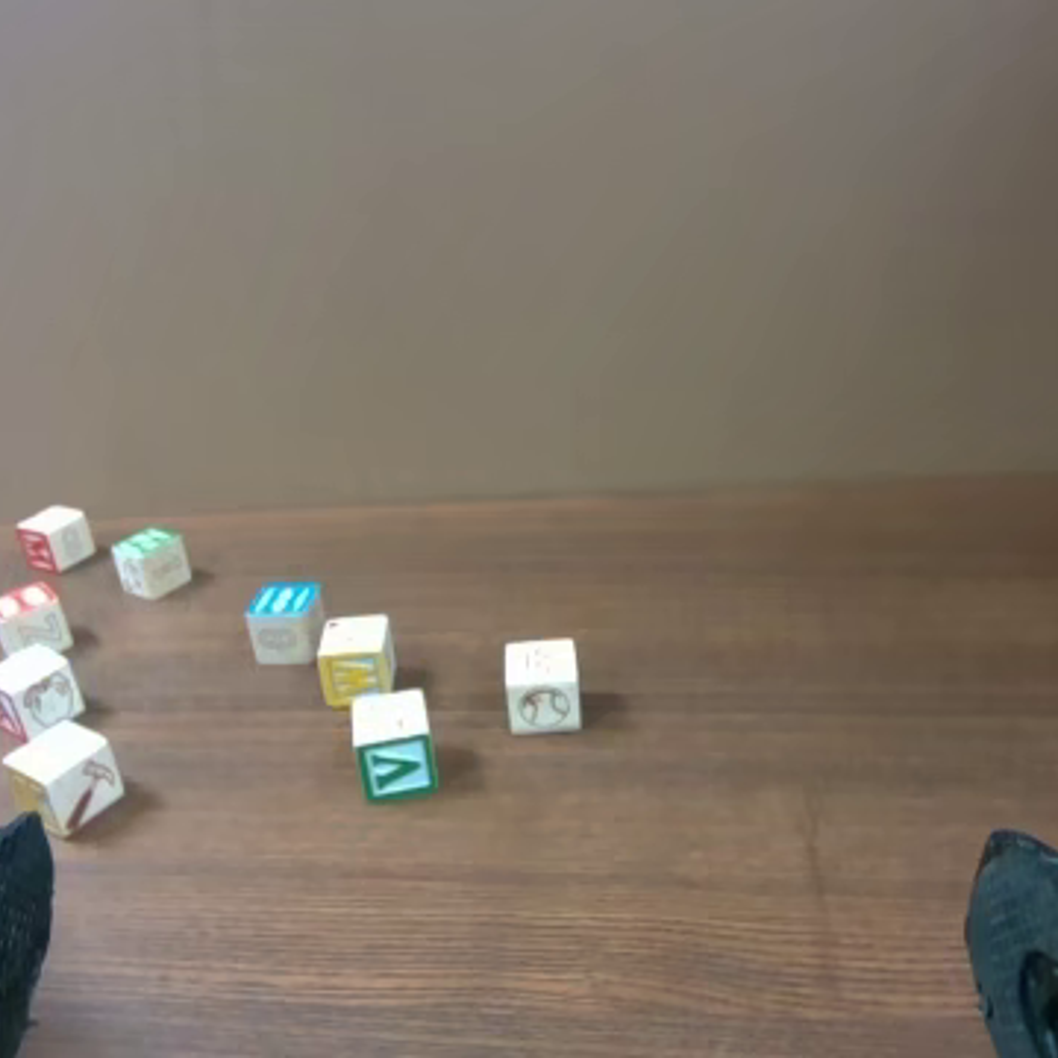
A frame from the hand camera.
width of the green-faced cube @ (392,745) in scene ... 2.8 centimetres.
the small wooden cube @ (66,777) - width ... 4.1 centimetres.
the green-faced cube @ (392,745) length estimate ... 4.0 centimetres.
